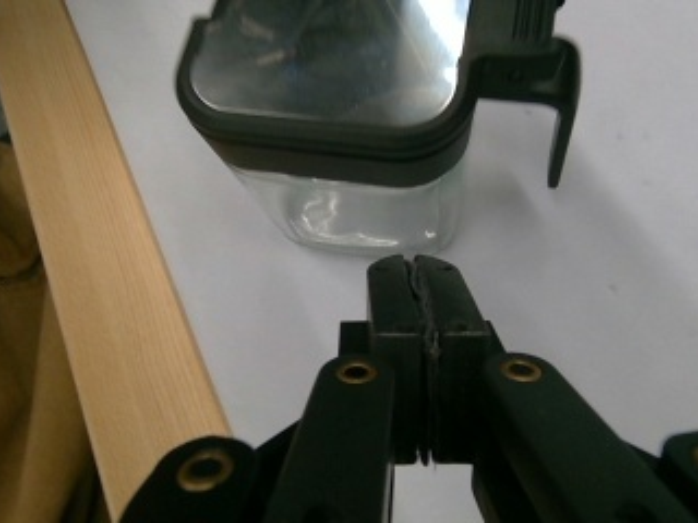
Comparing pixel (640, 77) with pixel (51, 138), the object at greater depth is pixel (51, 138).
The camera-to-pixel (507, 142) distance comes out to 19.2 centimetres.
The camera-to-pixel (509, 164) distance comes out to 18.9 centimetres.
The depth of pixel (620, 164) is 18.1 centimetres.
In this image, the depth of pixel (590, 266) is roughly 17.2 centimetres.
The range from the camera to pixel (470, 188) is 18.9 centimetres.
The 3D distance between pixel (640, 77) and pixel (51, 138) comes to 27.5 centimetres.
